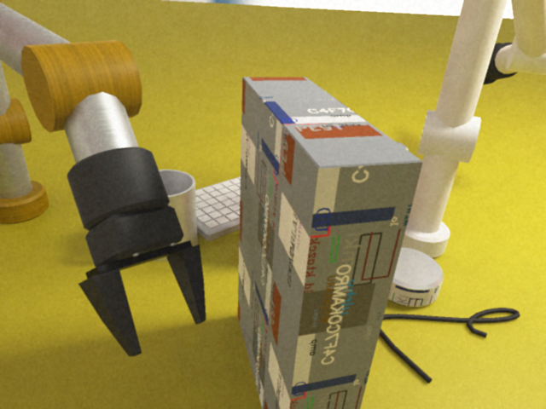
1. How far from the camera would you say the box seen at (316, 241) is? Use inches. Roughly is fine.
9 inches.
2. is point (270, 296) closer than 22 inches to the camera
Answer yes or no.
Yes.
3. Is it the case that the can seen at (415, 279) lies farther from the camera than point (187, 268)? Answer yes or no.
Yes.
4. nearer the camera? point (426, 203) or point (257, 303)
Point (257, 303).
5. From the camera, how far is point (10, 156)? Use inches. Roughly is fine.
23 inches.
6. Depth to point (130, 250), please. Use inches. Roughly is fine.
12 inches.
